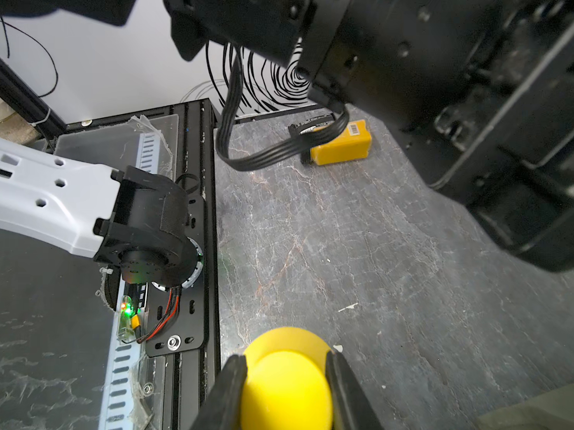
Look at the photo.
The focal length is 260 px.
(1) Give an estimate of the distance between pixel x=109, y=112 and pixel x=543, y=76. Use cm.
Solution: 61.3
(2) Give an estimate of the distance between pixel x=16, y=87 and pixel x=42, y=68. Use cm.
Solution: 5.0
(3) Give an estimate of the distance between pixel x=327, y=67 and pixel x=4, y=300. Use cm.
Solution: 49.6
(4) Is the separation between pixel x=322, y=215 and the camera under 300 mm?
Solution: No.
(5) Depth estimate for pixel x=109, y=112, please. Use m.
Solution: 0.500
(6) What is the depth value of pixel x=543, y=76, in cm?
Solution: 6.4
